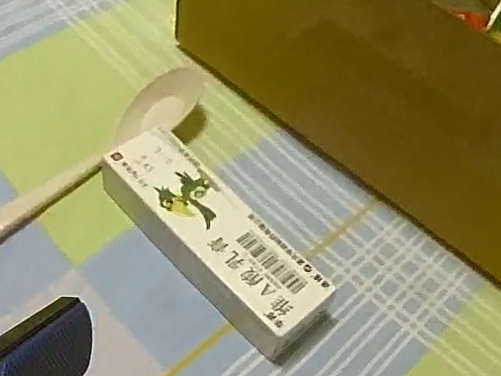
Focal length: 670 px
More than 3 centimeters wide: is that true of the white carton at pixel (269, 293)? Yes.
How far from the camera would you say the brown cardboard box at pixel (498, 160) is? 29.7 centimeters.
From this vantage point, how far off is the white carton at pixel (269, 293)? 28.8 centimeters.
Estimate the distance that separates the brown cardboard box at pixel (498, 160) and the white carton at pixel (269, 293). 11.9 centimeters.
